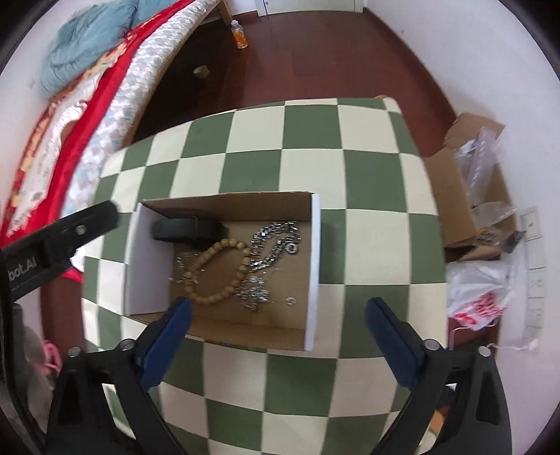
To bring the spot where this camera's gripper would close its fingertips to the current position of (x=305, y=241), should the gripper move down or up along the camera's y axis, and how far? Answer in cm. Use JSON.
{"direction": "up", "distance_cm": 3.3}

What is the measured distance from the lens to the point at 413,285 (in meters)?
0.193

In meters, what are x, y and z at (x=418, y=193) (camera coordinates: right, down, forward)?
(0.164, -0.052, 0.211)

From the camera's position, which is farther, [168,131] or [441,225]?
[441,225]

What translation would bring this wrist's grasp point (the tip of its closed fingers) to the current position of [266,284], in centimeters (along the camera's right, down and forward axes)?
(-1.3, 1.1, 8.9)

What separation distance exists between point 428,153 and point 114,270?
3.327 ft

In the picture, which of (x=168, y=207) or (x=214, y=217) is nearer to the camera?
(x=168, y=207)

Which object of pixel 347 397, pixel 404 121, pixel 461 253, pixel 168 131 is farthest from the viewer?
pixel 461 253

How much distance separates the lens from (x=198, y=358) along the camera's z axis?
0.695ft

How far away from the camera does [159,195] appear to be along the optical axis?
26.7 centimetres

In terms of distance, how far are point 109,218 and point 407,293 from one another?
269 mm

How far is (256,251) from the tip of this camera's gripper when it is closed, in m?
0.102

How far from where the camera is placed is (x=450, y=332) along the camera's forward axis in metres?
0.499

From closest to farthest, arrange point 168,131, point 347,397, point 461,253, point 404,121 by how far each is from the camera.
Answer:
point 347,397 < point 404,121 < point 168,131 < point 461,253

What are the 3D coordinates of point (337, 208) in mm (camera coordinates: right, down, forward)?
(63, -31, 223)

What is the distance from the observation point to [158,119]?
0.914 metres

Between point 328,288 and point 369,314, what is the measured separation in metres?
0.106

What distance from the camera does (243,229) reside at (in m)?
0.233

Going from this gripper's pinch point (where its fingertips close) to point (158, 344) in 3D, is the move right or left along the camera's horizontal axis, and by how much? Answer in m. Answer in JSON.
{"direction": "left", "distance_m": 0.050}

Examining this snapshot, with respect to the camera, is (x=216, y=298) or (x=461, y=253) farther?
(x=461, y=253)

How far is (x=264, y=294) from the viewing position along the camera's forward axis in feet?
0.708

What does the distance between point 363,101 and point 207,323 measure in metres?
0.347

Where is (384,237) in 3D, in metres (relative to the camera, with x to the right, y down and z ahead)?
(0.111, 0.000, 0.209)

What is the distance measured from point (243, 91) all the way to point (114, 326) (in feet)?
3.425

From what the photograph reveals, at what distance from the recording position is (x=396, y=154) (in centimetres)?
22.5

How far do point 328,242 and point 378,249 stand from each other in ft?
0.178

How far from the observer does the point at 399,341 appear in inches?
2.84
